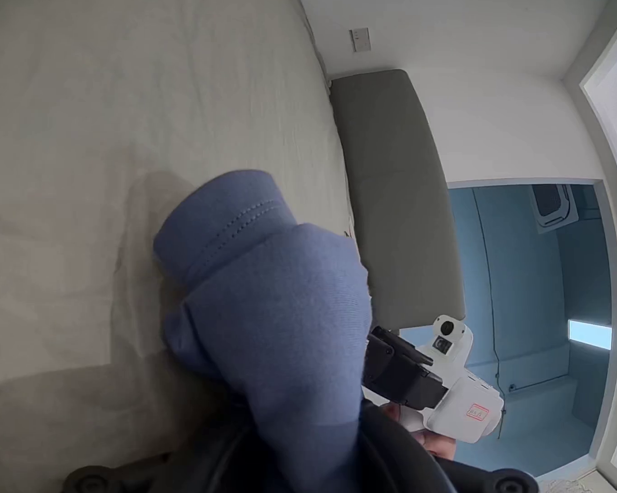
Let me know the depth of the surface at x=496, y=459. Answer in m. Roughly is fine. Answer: 3.00 m
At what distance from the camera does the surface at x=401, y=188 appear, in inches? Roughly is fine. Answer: 47 in
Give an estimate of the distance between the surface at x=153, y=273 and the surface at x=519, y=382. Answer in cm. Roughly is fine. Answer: 603 cm
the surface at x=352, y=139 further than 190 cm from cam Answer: no
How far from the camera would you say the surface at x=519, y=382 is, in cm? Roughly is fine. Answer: 349 cm
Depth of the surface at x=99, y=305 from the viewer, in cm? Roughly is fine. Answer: 5 cm
